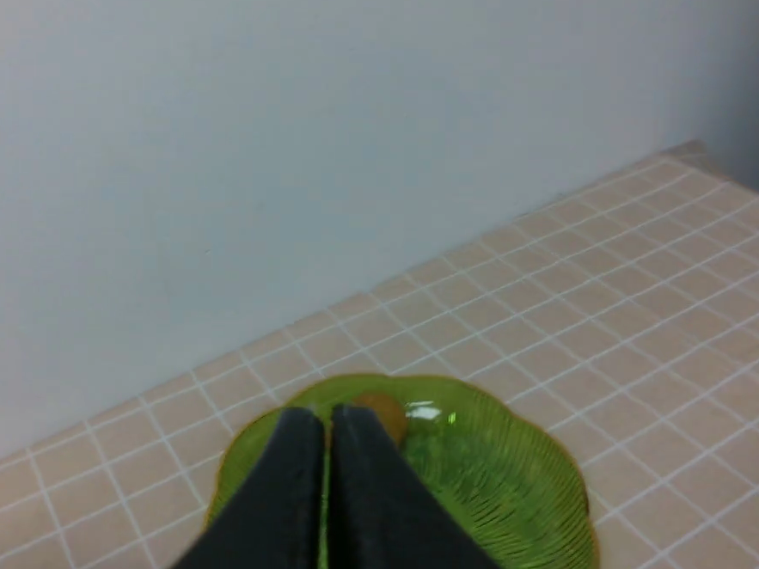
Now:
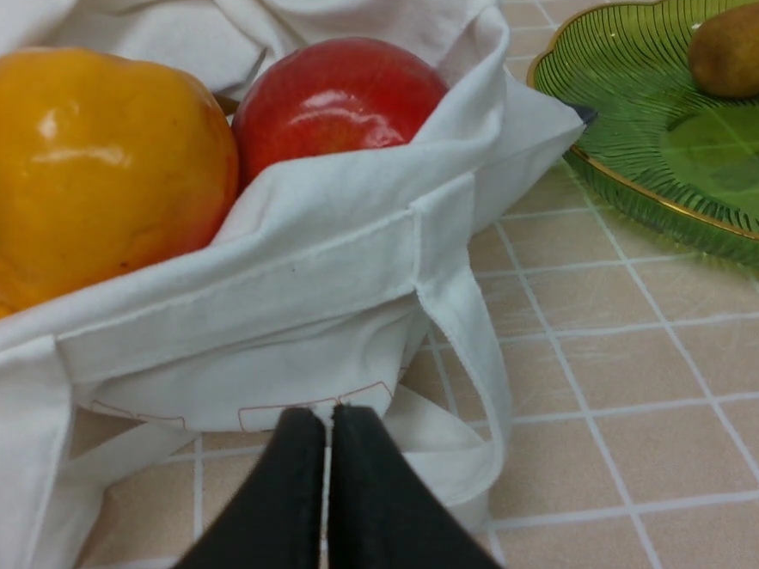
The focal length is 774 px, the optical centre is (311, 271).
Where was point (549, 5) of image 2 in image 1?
[209, 383]
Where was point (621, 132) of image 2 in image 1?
hidden
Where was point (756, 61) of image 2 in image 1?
hidden
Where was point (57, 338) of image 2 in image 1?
out of view
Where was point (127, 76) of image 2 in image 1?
out of view
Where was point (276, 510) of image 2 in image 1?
on the gripper
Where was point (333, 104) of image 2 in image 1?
out of view
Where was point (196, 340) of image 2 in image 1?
out of view
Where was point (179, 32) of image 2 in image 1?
out of view
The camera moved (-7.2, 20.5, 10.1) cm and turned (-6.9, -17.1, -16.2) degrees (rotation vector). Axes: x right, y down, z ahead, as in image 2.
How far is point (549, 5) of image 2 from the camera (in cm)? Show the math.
Match in image 1: (209, 383)
Lens distortion: small
Corrected for the turn = (209, 383) rotated by (6.9, 17.1, 16.2) degrees = (425, 290)
Disparity in y = 290 − 5 = 285 px
Pixels from centre = 290 − 271 = 19 px
Depth = (focal length × move down − pixels from centre × move ahead) ÷ disparity = (774 × 20.5 − 19 × 10.1) ÷ 285 = (15867 − 191.9) ÷ 285 = 15675.1 ÷ 285 = 55.0 cm
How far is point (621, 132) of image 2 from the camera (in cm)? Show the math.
Match in image 1: hidden, so can't triangulate
Estimated depth ≈ 42.3 cm
